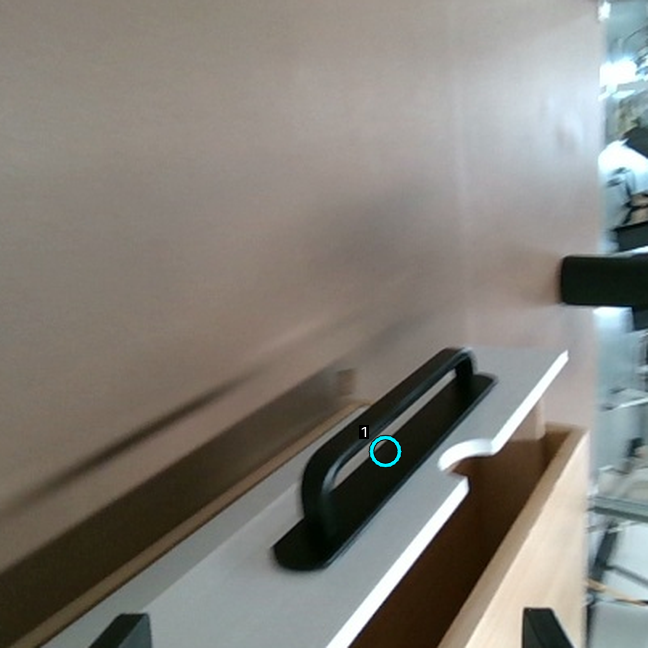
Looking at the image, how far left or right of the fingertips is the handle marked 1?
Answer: Right: 1.3 cm
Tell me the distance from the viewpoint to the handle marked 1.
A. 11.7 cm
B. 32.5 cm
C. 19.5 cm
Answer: B
